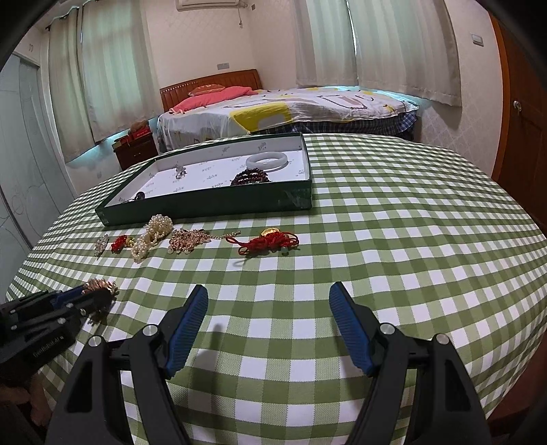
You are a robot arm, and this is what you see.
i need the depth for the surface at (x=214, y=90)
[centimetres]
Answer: 186.5
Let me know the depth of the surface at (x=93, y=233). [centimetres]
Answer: 26.8
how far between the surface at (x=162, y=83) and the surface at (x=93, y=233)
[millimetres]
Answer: 2563
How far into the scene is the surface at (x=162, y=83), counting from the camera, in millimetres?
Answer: 1791
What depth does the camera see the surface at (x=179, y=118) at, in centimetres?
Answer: 113.8
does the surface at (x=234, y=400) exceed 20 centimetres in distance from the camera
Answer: No
